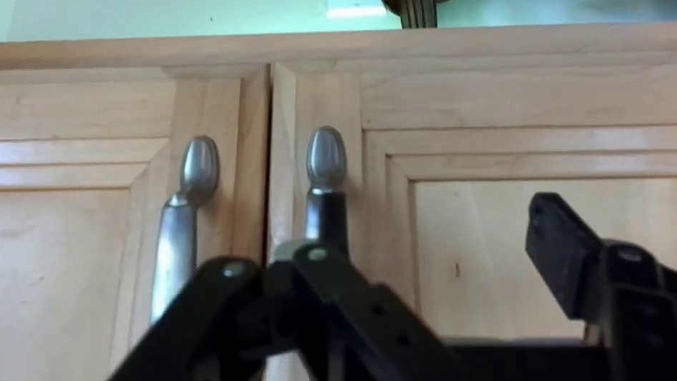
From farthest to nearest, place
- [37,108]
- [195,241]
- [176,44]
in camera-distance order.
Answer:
[176,44]
[37,108]
[195,241]

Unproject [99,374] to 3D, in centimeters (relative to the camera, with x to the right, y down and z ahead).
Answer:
(-9.2, 7.1, 20.5)

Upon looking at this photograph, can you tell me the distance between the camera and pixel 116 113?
0.762 ft

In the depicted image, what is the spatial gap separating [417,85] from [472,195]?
0.053 meters

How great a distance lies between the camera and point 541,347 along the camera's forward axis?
95 mm

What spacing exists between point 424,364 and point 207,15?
631 millimetres

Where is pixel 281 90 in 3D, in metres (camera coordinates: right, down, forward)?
(-0.025, -0.044, 0.232)

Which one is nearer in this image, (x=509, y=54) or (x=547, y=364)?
(x=547, y=364)

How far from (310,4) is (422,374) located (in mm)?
613

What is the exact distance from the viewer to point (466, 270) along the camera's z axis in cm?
21.0

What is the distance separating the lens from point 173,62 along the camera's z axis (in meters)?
0.252

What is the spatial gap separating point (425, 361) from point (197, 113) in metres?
0.174

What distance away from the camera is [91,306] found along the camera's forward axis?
0.703 ft

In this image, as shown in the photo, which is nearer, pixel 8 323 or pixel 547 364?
pixel 547 364

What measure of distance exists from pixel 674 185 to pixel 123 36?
60.7cm

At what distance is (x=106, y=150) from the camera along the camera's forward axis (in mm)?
230

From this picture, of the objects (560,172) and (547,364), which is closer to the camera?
(547,364)

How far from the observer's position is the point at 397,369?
0.261ft

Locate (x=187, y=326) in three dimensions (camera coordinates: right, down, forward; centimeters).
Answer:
(-2.8, 2.5, 9.7)

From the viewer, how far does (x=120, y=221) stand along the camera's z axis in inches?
8.87

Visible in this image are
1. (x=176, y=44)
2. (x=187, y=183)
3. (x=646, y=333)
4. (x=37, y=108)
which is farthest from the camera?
(x=176, y=44)

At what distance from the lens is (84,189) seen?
0.230 metres

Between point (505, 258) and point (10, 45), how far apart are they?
0.867 feet
